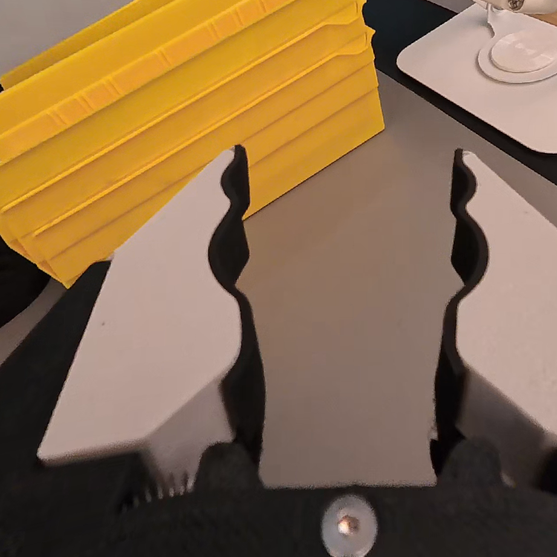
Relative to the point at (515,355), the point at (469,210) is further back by 3cm.
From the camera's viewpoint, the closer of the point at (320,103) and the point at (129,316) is the point at (129,316).
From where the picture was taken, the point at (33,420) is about 7cm away.
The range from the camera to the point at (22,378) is 8cm.
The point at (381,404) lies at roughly 30cm from the camera.
